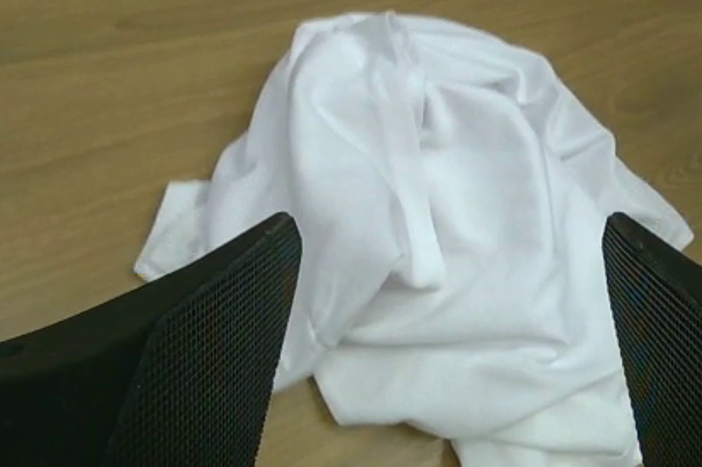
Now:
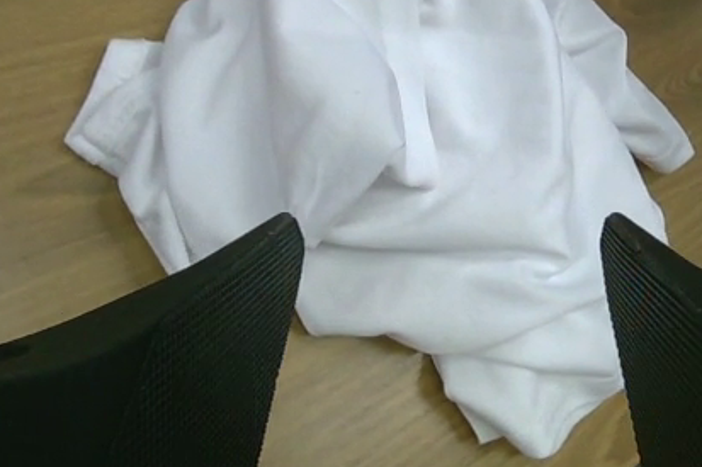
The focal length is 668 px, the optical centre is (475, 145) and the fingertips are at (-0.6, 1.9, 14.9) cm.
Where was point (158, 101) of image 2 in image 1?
[206, 231]
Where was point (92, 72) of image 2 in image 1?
[154, 211]
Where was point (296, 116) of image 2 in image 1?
[315, 236]
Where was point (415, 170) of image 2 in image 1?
[421, 274]
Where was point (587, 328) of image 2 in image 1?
[593, 408]
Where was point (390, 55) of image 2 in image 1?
[395, 176]
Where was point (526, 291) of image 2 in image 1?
[530, 376]
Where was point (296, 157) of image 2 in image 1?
[316, 271]
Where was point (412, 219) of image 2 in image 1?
[422, 317]
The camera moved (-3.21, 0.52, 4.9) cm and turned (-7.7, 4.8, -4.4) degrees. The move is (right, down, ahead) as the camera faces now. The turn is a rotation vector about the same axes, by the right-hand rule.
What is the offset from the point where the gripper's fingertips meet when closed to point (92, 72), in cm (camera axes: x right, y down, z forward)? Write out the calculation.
Same point in image 1: (154, 211)
Lens distortion: small
With the camera's turn undone = (154, 211) rotated by (7.7, -4.8, 4.4) degrees = (82, 94)
Disparity in y = 94 - 72 = 22 px
Pixels from centre = 94 - 145 = -51 px
Depth = (focal length * move down - pixels from centre * move ahead) / disparity = (668 * 0.52 - (-51) * 4.9) / 22 = (347.36 - (-249.9)) / 22 = 597.26 / 22 = 27.1 cm
Right of the camera ≈ -15.7 cm
Down from the camera ≈ -3.0 cm
From the fingertips = (right, down, depth) - fingertips = (-15.7, -3.0, 27.1) - (-0.6, 1.9, 14.9) = (-15.1, -4.9, 12.2) cm
Between the fingers? no
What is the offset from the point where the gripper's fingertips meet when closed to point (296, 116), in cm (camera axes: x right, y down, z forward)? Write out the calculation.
Same point in image 1: (315, 236)
Lens distortion: small
With the camera's turn undone = (315, 236) rotated by (7.7, -4.8, 4.4) degrees = (253, 132)
Disparity in x = 253 - 296 = -43 px
Pixels from centre = 253 - 475 = -222 px
Depth = (focal length * move right - pixels from centre * move ahead) / disparity = (668 * (-3.21) - (-222) * 4.9) / (-43) = (-2144.28 - (-1087.8)) / (-43) = -1056.48 / (-43) = 24.6 cm
Right of the camera = (x - centre x) * depth / focal length = (296 - 475) * 24.6 / 668 = -6.6 cm
Down from the camera = (y - centre y) * depth / focal length = (116 - 145) * 24.6 / 668 = -1.1 cm
From the fingertips = (right, down, depth) - fingertips = (-6.6, -1.1, 24.6) - (-0.6, 1.9, 14.9) = (-6.0, -3.0, 9.7) cm
Between the fingers? no
